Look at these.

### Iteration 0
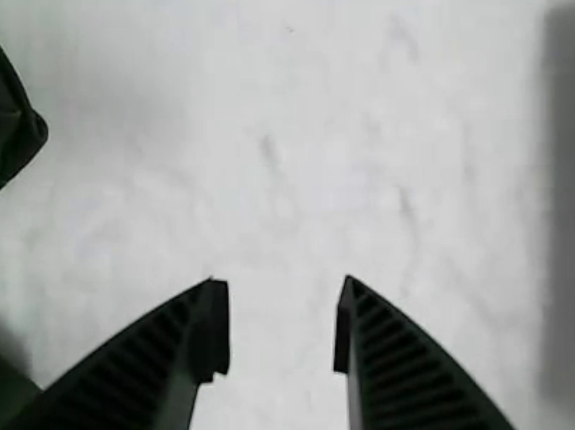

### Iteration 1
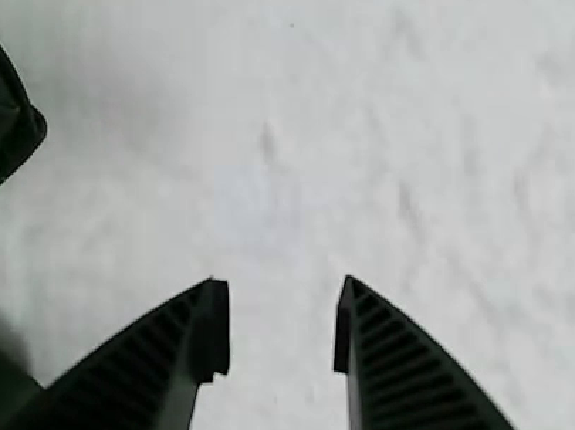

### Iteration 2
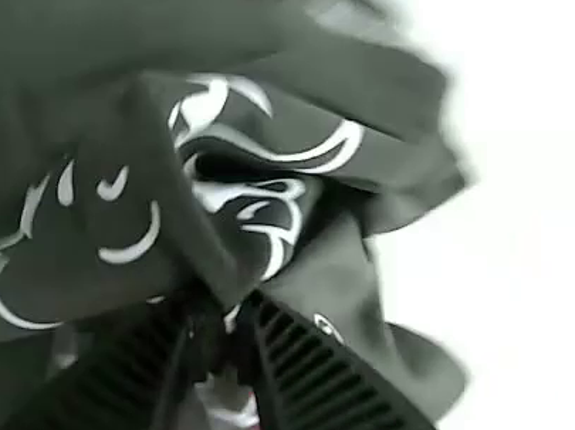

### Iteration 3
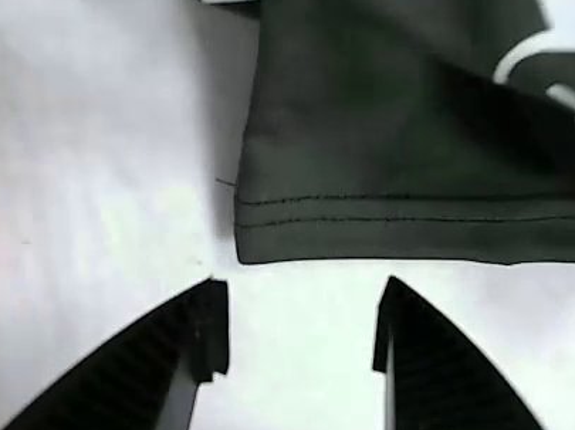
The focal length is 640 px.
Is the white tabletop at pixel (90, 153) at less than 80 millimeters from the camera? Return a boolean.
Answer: False
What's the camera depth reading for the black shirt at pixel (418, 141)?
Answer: The depth is 165 millimeters.
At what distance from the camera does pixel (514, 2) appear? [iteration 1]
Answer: Roughly 164 millimeters.
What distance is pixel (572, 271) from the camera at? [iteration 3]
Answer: 186 millimeters or so.
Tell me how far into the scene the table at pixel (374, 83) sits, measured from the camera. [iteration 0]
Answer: It's about 169 millimeters away.
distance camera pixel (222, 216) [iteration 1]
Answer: That's 177 millimeters.
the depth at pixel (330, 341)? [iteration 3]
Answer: It's about 190 millimeters away.
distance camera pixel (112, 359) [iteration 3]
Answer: I'd estimate 105 millimeters.
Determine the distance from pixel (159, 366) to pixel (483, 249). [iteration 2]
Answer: Looks like 198 millimeters.
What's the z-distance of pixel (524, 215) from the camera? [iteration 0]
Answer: Close to 181 millimeters.
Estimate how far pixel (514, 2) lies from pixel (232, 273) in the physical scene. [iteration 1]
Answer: 101 millimeters or so.
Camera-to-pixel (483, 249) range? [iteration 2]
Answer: The depth is 274 millimeters.
